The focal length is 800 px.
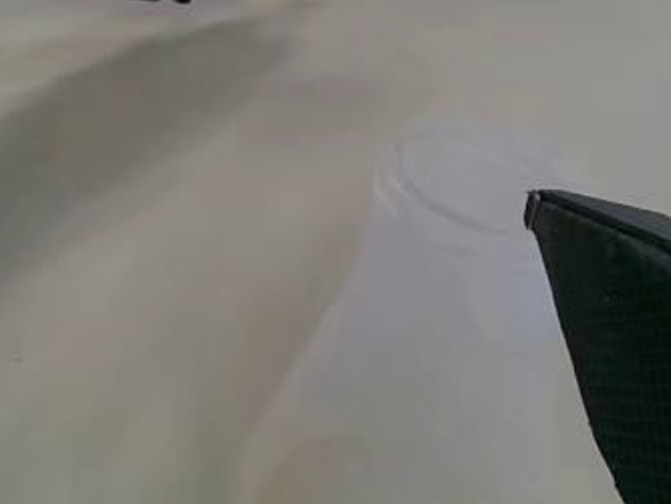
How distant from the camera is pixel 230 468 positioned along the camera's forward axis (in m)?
0.267

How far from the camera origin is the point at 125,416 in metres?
0.276

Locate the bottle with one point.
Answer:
(418, 420)

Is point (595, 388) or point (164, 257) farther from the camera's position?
point (164, 257)

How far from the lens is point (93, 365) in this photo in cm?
29.0

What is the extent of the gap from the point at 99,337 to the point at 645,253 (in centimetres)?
25.2

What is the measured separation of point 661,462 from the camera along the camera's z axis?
0.081 m

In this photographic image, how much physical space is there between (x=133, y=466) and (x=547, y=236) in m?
0.194

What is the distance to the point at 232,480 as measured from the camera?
10.36 inches

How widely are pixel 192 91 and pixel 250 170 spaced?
0.088 meters

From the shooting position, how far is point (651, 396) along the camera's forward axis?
0.082m

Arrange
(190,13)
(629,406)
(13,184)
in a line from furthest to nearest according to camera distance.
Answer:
(190,13) → (13,184) → (629,406)

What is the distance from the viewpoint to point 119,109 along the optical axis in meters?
0.439

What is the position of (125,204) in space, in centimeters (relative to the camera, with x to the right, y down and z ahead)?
(-10.0, -2.2, 37.2)

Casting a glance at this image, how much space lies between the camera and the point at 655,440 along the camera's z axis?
0.267ft

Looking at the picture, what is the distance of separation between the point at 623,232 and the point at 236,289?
25.9cm

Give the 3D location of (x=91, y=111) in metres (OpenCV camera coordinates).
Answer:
(-0.137, -0.079, 0.432)

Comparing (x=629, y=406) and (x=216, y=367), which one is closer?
(x=629, y=406)
